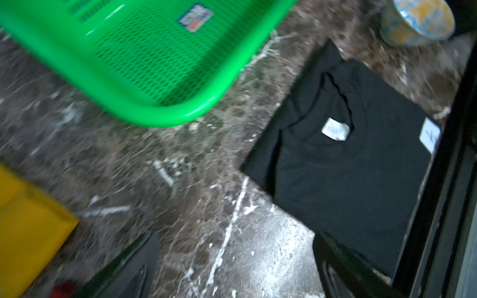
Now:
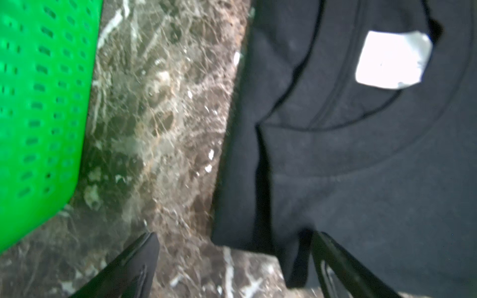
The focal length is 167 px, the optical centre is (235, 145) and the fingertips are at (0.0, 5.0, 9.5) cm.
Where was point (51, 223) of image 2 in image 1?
[168, 129]
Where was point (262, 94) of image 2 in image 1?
[285, 119]
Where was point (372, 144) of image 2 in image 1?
[324, 157]
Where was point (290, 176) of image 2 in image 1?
[289, 152]
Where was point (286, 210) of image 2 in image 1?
[283, 165]
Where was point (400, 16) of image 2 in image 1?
[341, 117]
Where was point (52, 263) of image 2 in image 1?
[156, 148]
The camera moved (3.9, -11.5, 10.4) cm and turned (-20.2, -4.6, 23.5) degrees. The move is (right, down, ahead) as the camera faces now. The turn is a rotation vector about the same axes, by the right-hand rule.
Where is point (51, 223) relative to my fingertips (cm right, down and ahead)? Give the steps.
Same point in image 1: (168, 129)
Lens distortion: small
Without the rotation = (168, 129) rotated by (20.2, 4.6, -23.5) degrees = (166, 96)
Shift in y = 96 − 223 = -127 px
Pixels from centre = 96 − 145 = -49 px
Depth = (focal length × move down − pixels from centre × move ahead) ÷ shift = (167 × (-11.5) − (-49) × 10.4) ÷ (-127) = (-1920.5 − (-509.6)) ÷ (-127) = -1410.9 ÷ (-127) = 11.1 cm
Right of the camera ≈ -12.3 cm
Down from the camera ≈ 4.9 cm
Offset = (right, down, depth) − fingertips = (-12.3, 4.9, 11.1) − (0.0, 5.0, 9.5) = (-12.3, -0.1, 1.6) cm
Between the fingers? no
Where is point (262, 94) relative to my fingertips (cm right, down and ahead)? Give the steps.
Same point in image 1: (285, 119)
Lens distortion: small
Without the rotation = (285, 119) rotated by (20.2, 4.6, -23.5) degrees = (278, 27)
Shift in y = 27 − 94 = -67 px
Pixels from centre = 27 − 145 = -118 px
Depth = (focal length × move down − pixels from centre × move ahead) ÷ shift = (167 × (-11.5) − (-118) × 10.4) ÷ (-67) = (-1920.5 − (-1227.2)) ÷ (-67) = -693.3 ÷ (-67) = 10.3 cm
Right of the camera ≈ 1.7 cm
Down from the camera ≈ -2.9 cm
Offset = (right, down, depth) − fingertips = (1.7, -2.9, 10.3) − (0.0, 5.0, 9.5) = (1.7, -7.9, 0.8) cm
Between the fingers? no
